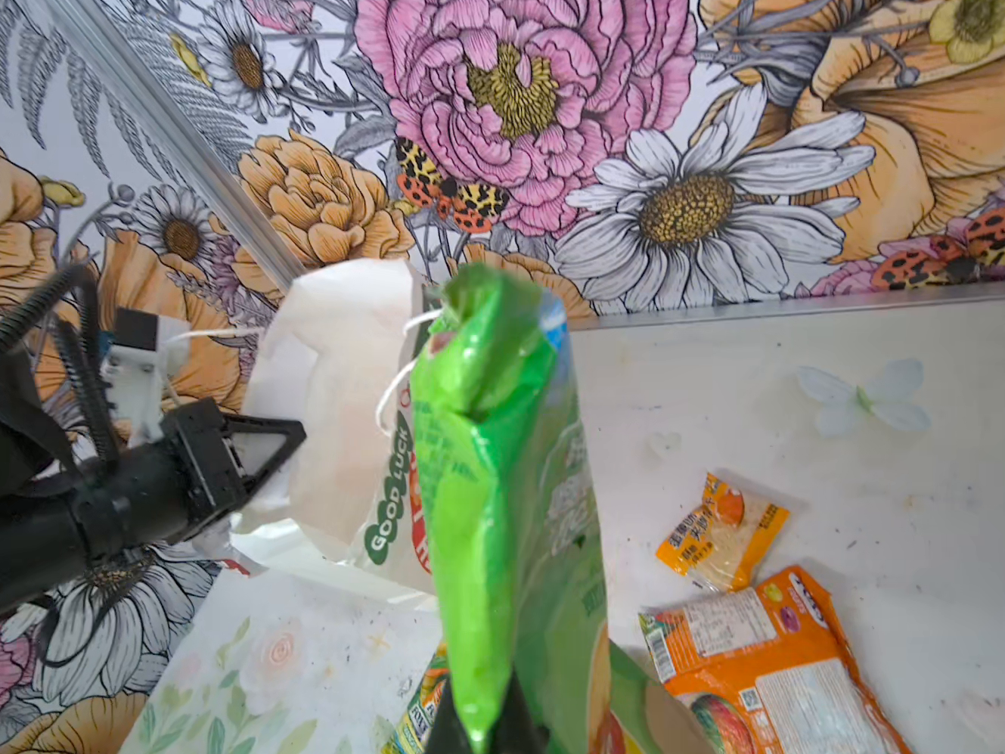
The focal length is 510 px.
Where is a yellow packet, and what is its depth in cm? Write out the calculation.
Position in the image: (714, 550)
Edges: (695, 580), (746, 494)
Span in pixels = √((746 − 695)² + (580 − 494)²) = 100 px
Physical span ≈ 8.6 cm
Depth = focal length × physical span / span in pixels = 510 × 8.6 / 100 = 43.9 cm
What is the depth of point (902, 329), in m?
0.522
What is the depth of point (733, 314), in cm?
63.6
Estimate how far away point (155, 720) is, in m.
0.625
